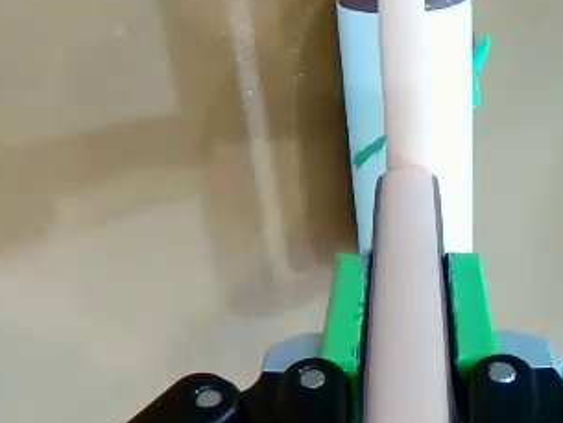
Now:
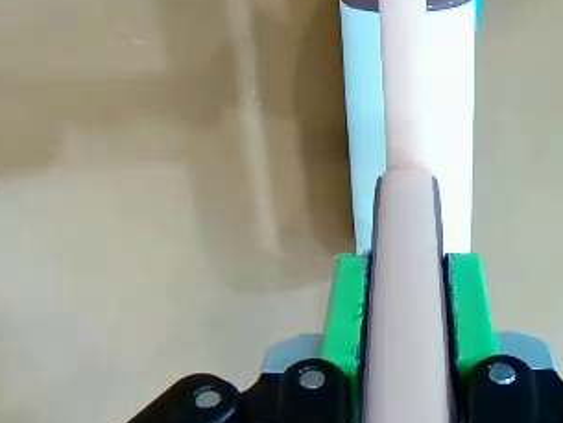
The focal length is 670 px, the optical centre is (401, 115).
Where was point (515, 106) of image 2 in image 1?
out of view
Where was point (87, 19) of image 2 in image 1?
out of view
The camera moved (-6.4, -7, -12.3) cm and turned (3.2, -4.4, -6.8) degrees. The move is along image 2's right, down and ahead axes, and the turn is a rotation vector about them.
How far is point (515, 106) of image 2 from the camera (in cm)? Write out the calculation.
Match in image 1: out of view, so can't triangulate
Depth by eye: about 30.9 cm
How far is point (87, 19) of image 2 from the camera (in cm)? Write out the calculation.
Match in image 1: out of view, so can't triangulate
Depth by eye: about 15.6 cm
